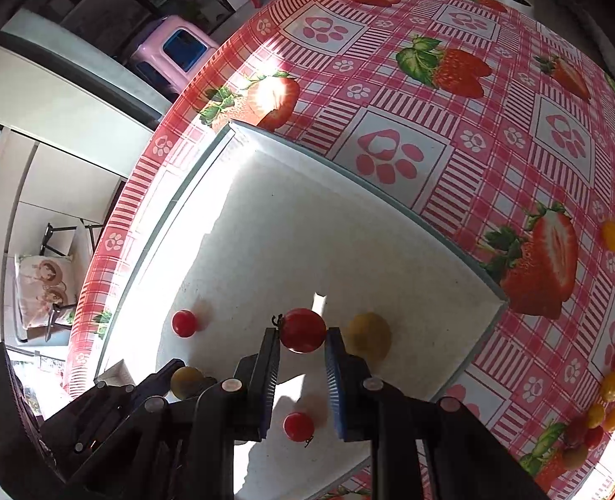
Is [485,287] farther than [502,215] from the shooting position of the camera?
No

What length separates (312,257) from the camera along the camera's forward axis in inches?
6.46

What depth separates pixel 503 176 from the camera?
5.34 inches

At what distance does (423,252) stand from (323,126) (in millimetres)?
119

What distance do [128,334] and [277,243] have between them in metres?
0.176

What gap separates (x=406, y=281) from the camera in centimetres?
14.4

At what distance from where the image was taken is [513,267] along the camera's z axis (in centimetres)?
12.4

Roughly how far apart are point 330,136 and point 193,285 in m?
0.156

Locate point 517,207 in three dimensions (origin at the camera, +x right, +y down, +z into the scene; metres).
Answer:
(0.140, -0.032, 0.129)

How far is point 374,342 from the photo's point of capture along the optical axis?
0.122 meters

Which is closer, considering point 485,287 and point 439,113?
point 485,287

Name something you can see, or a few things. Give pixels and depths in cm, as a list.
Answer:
- red tomato (302, 329): 11.5 cm

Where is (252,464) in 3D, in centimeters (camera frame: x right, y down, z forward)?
(-4.2, 16.5, 14.6)

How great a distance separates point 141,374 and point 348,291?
213 millimetres

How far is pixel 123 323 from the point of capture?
18.6cm

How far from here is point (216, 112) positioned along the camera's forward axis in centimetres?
19.7

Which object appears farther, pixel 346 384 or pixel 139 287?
pixel 139 287

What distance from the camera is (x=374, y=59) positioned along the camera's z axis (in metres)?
0.183
